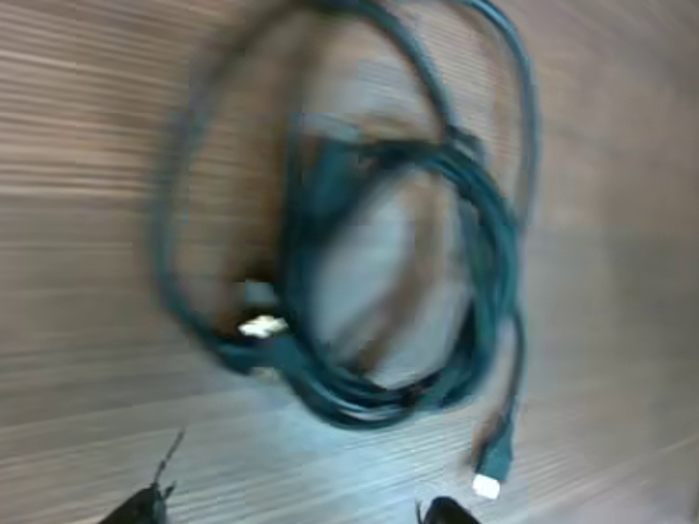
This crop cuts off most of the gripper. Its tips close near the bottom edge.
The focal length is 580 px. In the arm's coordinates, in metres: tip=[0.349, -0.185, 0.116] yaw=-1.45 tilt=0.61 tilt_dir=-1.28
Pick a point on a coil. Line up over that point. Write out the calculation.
Coil: pixel (355, 232)
Spot straight below the gripper: (84, 305)
Gap right in the image ≈ 0.118 m
Gap up in the image ≈ 0.012 m
Image right, in the arm's axes = (cos(yaw), sin(yaw)) = (cos(-1.45), sin(-1.45)) = (0.121, -0.993)
Image up, in the arm's axes = (-sin(yaw), cos(yaw)) = (0.993, 0.121)
Move = gap right · image right + gap up · image up = 0.118 · (0.121, -0.993) + 0.012 · (0.993, 0.121) = (0.026, -0.116) m
New position = tip + move = (0.349, -0.185) + (0.026, -0.116) = (0.375, -0.301) m
Length of the move = √(0.026² + (-0.116)²) = 0.119 m
Lined up before moving (within 0.02 m)? 0.119 ≥ 0.02, so no
